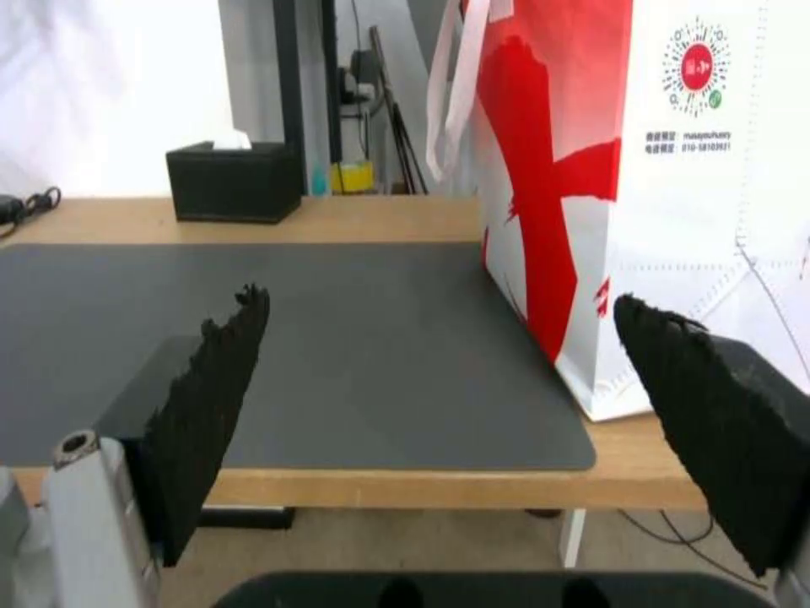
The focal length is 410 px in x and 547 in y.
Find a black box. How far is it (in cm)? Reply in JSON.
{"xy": [218, 184], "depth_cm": 72.3}
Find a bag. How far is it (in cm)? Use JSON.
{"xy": [642, 125], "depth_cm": 26.8}
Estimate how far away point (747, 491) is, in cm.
8.1
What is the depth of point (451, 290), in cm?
51.4
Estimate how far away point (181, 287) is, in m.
0.53
